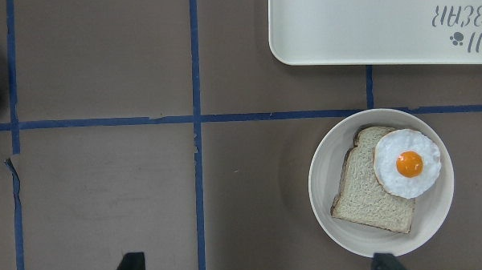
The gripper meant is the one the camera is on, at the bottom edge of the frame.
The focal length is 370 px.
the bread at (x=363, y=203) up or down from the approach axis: down
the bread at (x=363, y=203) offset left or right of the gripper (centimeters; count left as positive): -16.5
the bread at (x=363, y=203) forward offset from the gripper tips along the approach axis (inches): 12.9
